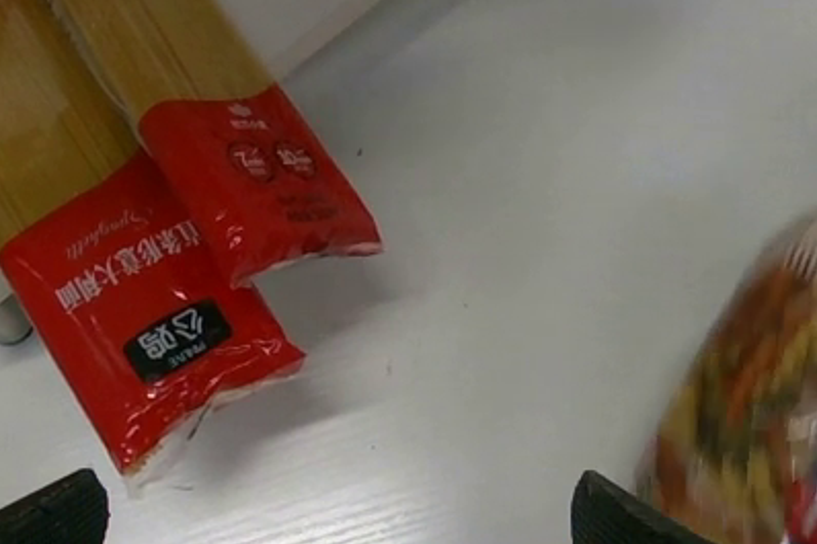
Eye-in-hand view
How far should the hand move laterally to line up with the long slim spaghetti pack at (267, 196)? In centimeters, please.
3 centimeters to the left
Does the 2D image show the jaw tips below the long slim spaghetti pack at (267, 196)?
yes
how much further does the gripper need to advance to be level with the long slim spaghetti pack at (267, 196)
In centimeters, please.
approximately 17 centimeters
